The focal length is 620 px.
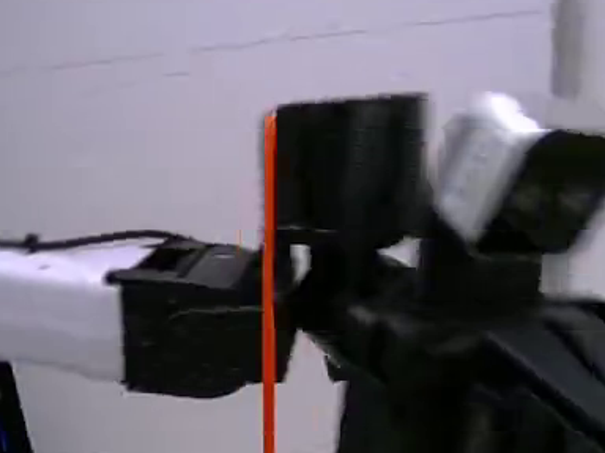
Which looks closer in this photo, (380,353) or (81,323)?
(380,353)

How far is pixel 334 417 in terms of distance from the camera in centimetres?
89.3

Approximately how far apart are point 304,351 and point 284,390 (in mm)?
68

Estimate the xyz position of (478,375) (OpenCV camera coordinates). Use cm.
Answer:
(5.2, 4.4, 18.2)

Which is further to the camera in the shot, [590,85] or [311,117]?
[590,85]

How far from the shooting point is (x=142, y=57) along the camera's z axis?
2.548ft

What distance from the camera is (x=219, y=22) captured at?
2.551ft

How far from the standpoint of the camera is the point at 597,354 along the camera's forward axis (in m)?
0.178

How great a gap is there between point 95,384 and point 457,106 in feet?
2.054

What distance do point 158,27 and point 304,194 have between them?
1.920ft

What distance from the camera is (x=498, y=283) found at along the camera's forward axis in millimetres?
206

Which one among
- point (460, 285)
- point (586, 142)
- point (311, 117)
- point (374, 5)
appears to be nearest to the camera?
point (586, 142)

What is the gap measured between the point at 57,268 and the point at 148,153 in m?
0.540

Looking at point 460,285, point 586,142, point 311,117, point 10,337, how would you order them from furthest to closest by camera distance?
point 10,337, point 311,117, point 460,285, point 586,142

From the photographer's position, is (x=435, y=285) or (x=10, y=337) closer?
(x=435, y=285)

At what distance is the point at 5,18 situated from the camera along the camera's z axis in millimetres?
755

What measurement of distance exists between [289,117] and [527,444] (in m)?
0.155

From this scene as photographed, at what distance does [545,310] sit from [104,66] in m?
0.698

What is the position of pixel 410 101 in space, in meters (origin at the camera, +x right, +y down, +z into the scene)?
(0.041, -0.048, 0.247)

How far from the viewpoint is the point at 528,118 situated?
171 mm

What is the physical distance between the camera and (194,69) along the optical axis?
785mm

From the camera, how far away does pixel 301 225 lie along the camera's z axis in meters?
0.264

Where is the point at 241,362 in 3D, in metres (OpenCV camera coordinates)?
(-0.026, 0.059, 0.261)
